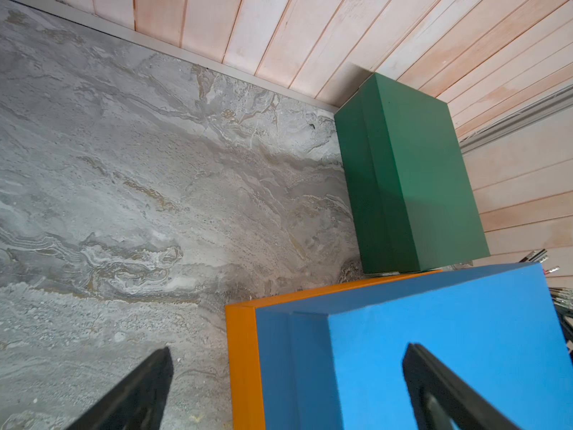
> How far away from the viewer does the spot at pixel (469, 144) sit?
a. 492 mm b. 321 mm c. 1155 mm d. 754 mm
d
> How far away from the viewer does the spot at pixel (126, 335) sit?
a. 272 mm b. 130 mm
a
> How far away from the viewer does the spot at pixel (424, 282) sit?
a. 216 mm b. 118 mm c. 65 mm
a
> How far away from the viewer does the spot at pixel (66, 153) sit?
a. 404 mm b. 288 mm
b
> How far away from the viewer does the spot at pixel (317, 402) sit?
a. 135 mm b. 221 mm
a
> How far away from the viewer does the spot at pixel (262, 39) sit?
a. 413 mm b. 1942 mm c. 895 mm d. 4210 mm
a
